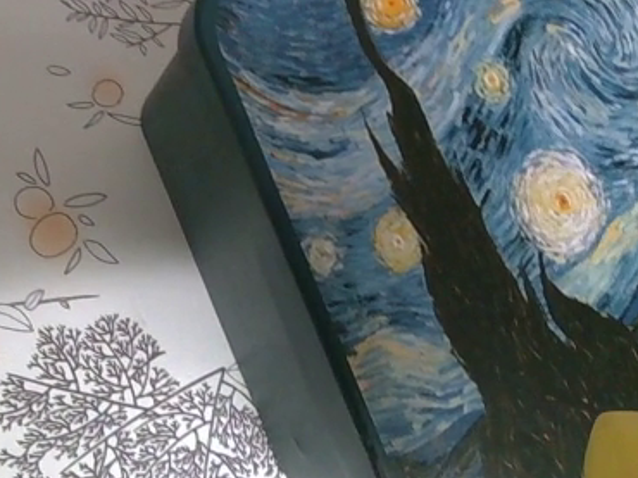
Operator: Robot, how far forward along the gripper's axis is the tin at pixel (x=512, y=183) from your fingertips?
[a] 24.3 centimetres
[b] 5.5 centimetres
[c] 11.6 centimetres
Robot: [b] 5.5 centimetres
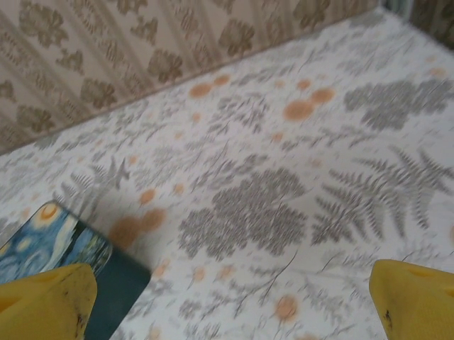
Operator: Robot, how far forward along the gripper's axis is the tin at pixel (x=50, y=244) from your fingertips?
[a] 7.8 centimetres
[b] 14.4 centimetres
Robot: [b] 14.4 centimetres
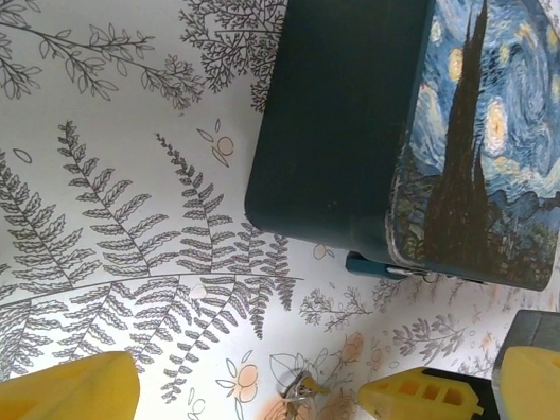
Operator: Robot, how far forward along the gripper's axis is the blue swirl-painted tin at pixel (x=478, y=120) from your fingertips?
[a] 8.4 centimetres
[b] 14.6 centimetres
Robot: [a] 8.4 centimetres
